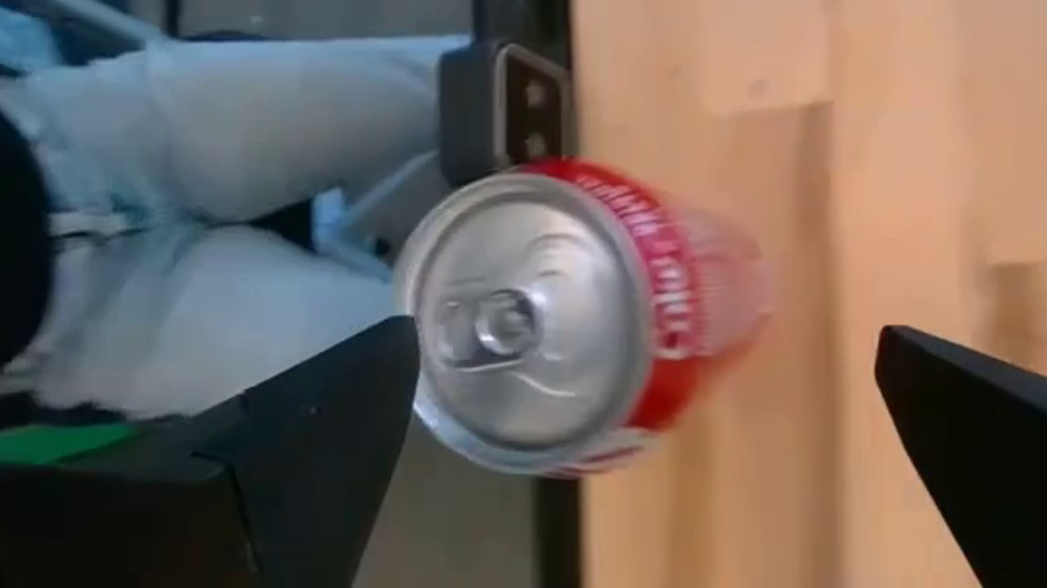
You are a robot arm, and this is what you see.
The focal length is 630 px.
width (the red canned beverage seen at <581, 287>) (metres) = 0.062
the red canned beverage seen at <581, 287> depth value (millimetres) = 114
